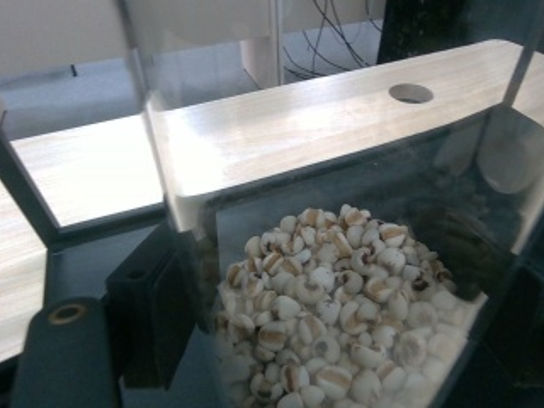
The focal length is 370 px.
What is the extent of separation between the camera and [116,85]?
7.168ft

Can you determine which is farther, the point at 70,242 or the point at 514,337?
the point at 70,242

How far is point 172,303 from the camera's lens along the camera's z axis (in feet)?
0.247

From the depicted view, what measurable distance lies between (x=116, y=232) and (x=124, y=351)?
0.553 ft

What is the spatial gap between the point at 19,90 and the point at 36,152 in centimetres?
225.4

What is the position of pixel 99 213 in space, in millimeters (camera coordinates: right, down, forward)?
(-115, 6, 257)

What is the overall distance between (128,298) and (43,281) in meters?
0.180

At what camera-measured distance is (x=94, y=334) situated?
5.8cm

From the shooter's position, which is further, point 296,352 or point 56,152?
point 56,152

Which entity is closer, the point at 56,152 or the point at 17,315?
the point at 17,315

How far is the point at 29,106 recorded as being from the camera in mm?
2003

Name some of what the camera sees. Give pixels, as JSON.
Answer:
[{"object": "jar", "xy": [339, 288]}]

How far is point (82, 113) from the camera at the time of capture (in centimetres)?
193.9

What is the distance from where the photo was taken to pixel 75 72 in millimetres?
2367

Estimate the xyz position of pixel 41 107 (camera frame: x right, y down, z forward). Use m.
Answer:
(-1.186, -0.497, 1.991)

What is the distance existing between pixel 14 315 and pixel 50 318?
17.1 cm

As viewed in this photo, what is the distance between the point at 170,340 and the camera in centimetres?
7.5

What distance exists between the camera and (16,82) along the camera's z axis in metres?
2.230
